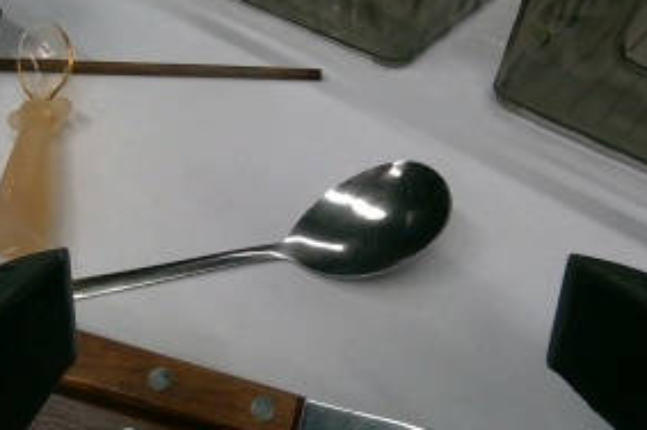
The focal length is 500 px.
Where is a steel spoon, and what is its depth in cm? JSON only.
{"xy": [376, 218], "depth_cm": 14.3}
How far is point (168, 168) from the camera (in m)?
0.188
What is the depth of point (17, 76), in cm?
23.9
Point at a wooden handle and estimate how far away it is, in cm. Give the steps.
Pixel: (120, 373)
Edges: (175, 417), (189, 363)
Size in the image = sqrt((189 - 175)^2 + (417 - 363)^2) = 56 px
True size ≈ 1.3 cm
Distance = focal length * true size / size in the image = 500 * 1.3 / 56 = 11.6 cm
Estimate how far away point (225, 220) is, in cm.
16.9
